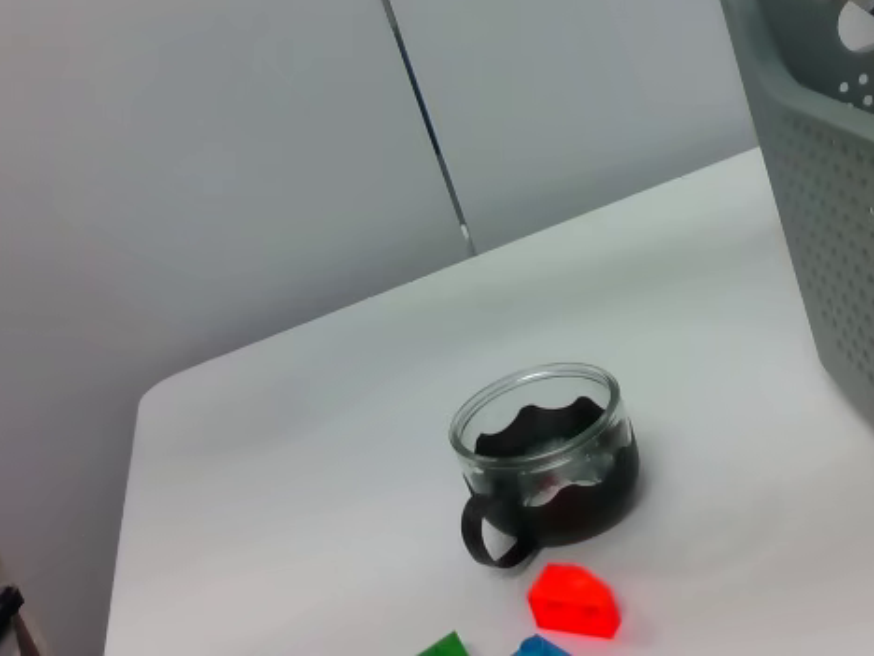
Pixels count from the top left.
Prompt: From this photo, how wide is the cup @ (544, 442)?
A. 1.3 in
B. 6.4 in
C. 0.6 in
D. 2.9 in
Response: D.

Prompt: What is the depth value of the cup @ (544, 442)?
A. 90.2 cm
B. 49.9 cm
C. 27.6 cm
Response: B.

